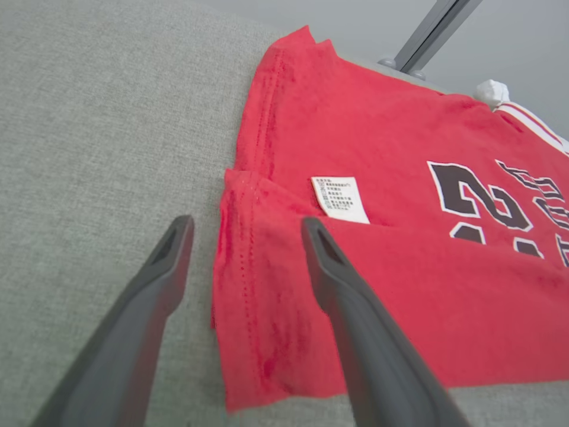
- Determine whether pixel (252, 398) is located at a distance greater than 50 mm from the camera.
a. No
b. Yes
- b
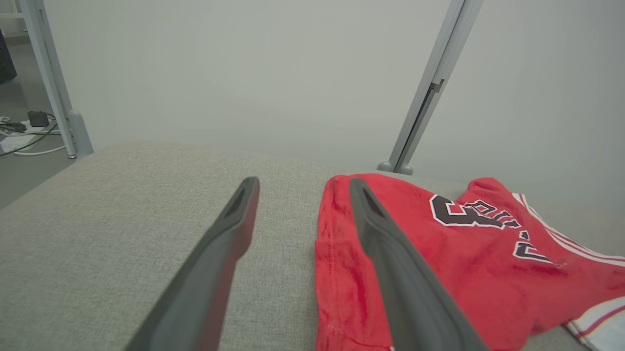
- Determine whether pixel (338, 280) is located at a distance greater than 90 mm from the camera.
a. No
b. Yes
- b
